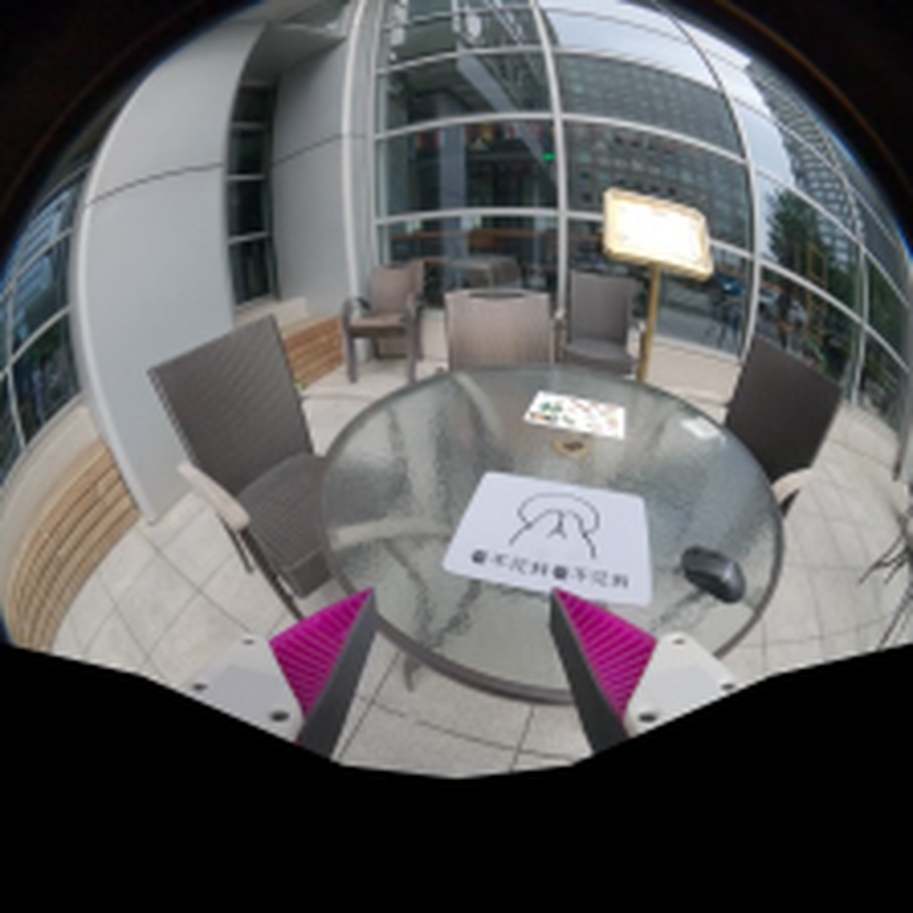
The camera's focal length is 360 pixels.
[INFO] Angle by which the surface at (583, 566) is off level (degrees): 1 deg
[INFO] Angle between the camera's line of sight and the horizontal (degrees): 35 deg
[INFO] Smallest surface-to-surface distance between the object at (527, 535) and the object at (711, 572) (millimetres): 42 millimeters
